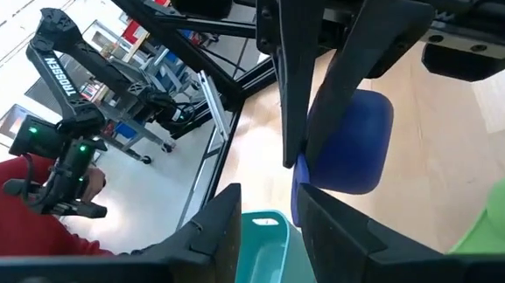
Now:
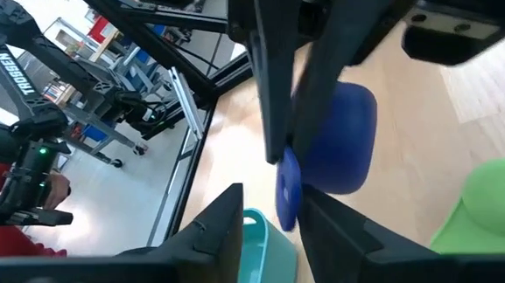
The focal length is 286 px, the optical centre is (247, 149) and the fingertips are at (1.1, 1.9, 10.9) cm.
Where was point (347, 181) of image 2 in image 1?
[358, 183]
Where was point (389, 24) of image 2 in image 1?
[404, 47]
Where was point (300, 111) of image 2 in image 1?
[315, 120]
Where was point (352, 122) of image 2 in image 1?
[367, 129]
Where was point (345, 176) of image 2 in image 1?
[357, 179]
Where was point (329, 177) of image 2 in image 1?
[342, 179]
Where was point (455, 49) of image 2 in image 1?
[476, 65]
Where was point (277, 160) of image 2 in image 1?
[291, 164]
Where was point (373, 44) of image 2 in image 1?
[390, 62]
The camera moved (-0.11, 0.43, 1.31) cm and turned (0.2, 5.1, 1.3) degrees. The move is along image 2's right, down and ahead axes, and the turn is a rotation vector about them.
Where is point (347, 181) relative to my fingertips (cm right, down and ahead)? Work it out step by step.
In image 1: (358, 183)
Lens distortion: small, but the point shifts too little to triangulate reliably
Depth ≈ 14.1 cm
Right of the camera = (x − centre x) × depth / focal length = (347 − 247) × 14.1 / 286 = 4.9 cm
Down from the camera = (y − centre y) × depth / focal length = (181 − 149) × 14.1 / 286 = 1.6 cm
From the fingertips = (right, down, depth) − fingertips = (4.9, 1.6, 14.1) − (1.1, 1.9, 10.9) = (3.8, -0.3, 3.2) cm
Would closing now pinch that exact spot? no
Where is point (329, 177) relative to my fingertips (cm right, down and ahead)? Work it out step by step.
In image 1: (342, 179)
Lens distortion: small, but the point shifts too little to triangulate reliably
Depth ≈ 13.9 cm
Right of the camera = (x − centre x) × depth / focal length = (329 − 247) × 13.9 / 286 = 4.0 cm
Down from the camera = (y − centre y) × depth / focal length = (177 − 149) × 13.9 / 286 = 1.4 cm
From the fingertips = (right, down, depth) − fingertips = (4.0, 1.4, 13.9) − (1.1, 1.9, 10.9) = (2.9, -0.5, 3.0) cm
Would closing now pinch that exact spot? no
